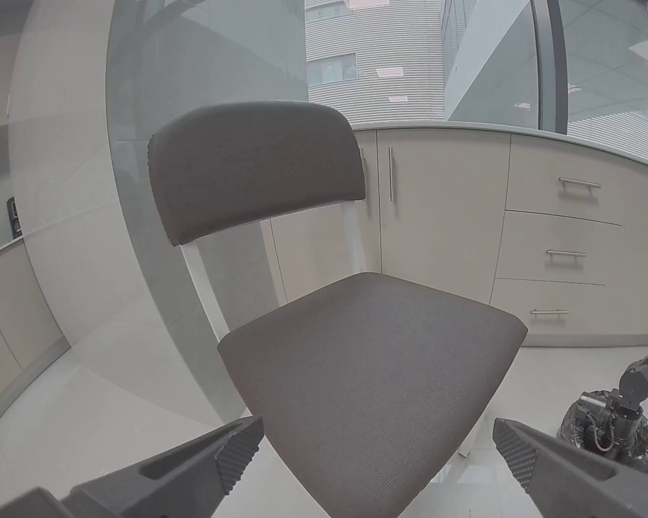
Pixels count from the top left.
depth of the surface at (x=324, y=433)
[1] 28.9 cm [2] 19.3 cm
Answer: [2] 19.3 cm
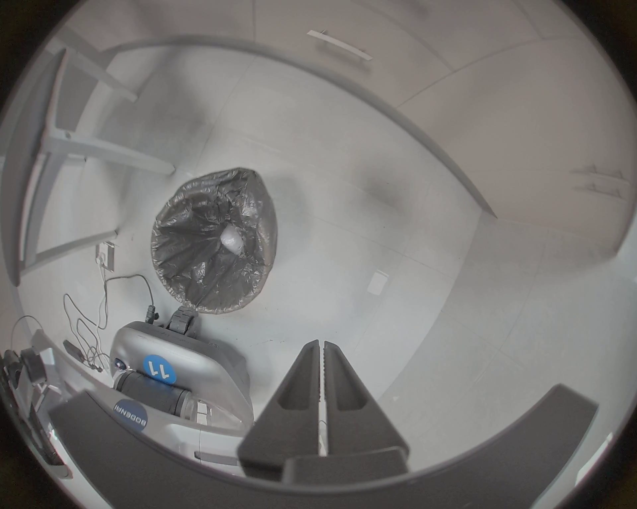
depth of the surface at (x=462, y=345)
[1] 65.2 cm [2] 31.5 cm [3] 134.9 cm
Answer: [1] 65.2 cm
